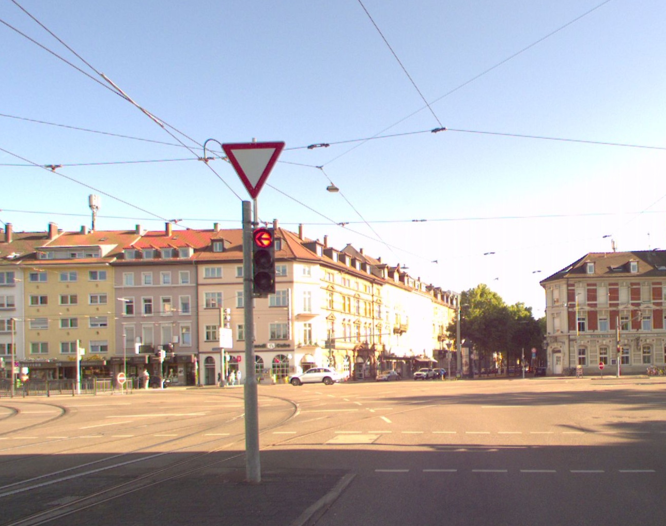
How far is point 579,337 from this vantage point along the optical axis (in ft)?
170

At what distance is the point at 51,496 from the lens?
20.2 ft

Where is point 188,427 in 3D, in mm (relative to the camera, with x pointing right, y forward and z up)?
(-3536, 13232, -4108)

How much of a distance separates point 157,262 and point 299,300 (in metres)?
16.9

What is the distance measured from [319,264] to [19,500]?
56587mm

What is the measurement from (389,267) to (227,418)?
66620 millimetres

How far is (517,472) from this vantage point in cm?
610

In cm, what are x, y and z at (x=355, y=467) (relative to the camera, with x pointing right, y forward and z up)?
(32, 686, -284)

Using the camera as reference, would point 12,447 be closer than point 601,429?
No

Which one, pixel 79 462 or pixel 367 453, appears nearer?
pixel 367 453

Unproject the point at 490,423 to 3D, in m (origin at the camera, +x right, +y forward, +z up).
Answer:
(3.80, 11.28, -3.76)

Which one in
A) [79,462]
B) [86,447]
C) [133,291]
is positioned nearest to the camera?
[79,462]

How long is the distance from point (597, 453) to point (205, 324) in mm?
58800

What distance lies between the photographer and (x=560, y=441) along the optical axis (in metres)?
8.34

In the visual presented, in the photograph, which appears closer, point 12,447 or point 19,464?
point 19,464

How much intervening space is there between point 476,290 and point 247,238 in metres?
63.1

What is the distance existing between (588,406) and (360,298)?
56.8 m

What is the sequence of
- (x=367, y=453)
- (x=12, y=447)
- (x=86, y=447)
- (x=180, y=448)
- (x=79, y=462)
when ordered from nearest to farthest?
1. (x=367, y=453)
2. (x=79, y=462)
3. (x=180, y=448)
4. (x=86, y=447)
5. (x=12, y=447)

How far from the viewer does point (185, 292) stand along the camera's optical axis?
64038mm

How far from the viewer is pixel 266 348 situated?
6051 cm

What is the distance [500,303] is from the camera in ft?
218

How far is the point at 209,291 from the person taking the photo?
6344cm

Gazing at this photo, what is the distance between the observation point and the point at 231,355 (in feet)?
201
